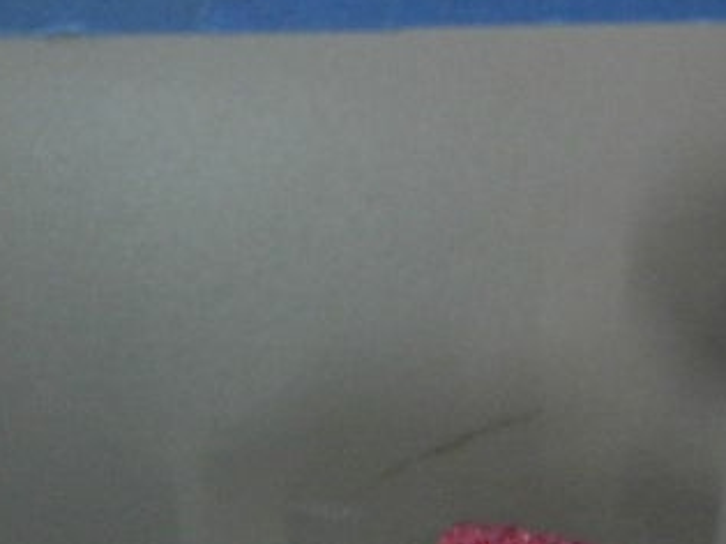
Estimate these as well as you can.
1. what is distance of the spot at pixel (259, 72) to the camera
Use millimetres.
Relative to the camera, the spot at pixel (259, 72) sits at a depth of 144 millimetres.
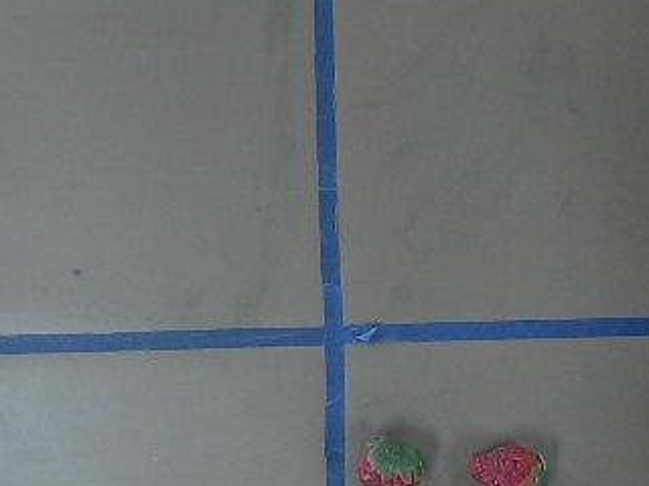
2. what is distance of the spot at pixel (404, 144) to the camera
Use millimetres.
Relative to the camera, the spot at pixel (404, 144) sits at a depth of 488 millimetres.
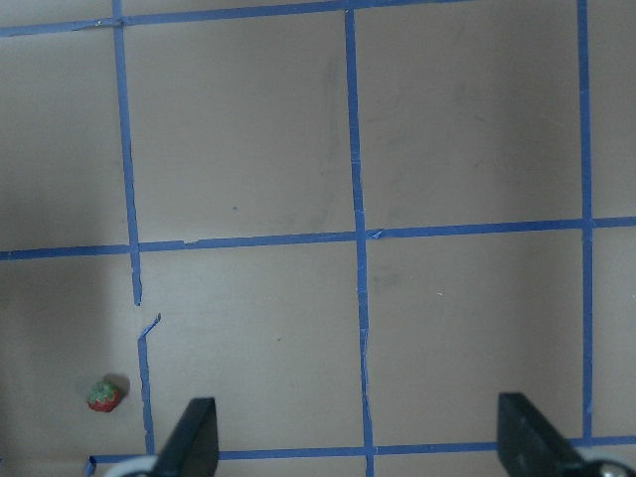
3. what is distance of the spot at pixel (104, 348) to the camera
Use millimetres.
Relative to the camera, the spot at pixel (104, 348) sits at a depth of 510 millimetres.
